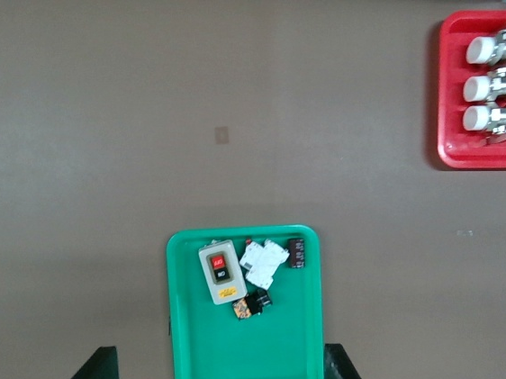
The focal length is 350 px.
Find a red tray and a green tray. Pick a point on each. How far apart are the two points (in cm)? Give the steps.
Red tray: pixel (461, 150), depth ≈ 62.4 cm
Green tray: pixel (257, 364), depth ≈ 63.9 cm
Offset in the image plane ≈ 53.6 cm
Depth offset = 63.9 - 62.4 = 1.5 cm
Straight-line distance = sqrt(offset in the image plane^2 + depth offset^2) = sqrt(53.6^2 + 1.5^2) = 53.6 cm
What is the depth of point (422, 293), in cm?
64.2
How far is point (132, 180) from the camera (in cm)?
61.6
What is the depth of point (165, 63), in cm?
60.3
